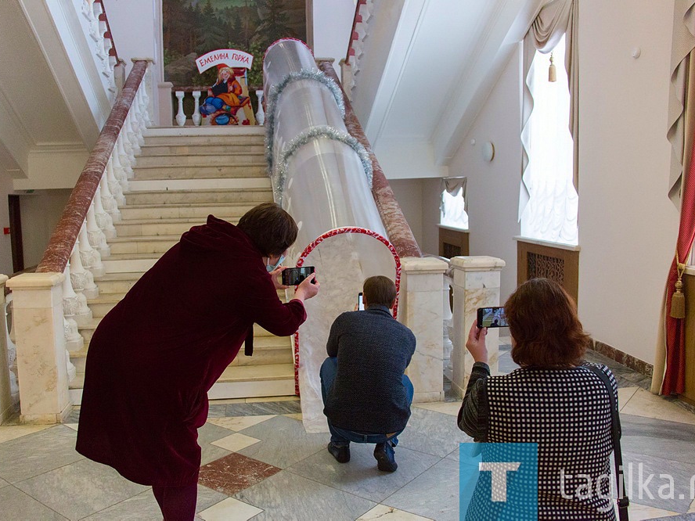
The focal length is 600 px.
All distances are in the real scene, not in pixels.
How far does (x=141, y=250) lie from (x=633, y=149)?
4373 mm

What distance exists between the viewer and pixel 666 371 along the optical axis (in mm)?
4090

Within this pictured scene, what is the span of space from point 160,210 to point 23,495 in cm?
376

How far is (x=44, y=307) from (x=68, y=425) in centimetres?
76

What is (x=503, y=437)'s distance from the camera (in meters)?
1.53

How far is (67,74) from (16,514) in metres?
5.33

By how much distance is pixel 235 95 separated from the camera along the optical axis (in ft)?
33.1

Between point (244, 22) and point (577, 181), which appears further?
point (244, 22)

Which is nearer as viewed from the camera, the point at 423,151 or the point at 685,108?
the point at 685,108

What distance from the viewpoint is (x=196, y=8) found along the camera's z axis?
1078 centimetres

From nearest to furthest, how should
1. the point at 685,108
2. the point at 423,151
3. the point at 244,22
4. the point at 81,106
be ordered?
the point at 685,108 → the point at 81,106 → the point at 423,151 → the point at 244,22

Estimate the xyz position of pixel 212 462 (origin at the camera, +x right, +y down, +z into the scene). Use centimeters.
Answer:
(-72, 108, 323)

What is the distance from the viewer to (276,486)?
294 centimetres

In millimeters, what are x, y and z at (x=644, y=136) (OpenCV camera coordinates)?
(2250, -940, 4599)

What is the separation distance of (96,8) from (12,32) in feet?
4.26

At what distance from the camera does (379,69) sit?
722 centimetres

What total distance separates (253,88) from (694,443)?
8933 millimetres

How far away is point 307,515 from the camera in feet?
8.71

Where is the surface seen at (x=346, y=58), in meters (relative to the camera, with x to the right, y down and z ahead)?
(-0.02, -2.87, 8.56)

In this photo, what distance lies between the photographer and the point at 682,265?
401cm

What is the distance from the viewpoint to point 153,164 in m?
7.06

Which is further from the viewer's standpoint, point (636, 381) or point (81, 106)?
point (81, 106)

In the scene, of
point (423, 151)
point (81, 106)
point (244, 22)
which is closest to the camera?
point (81, 106)
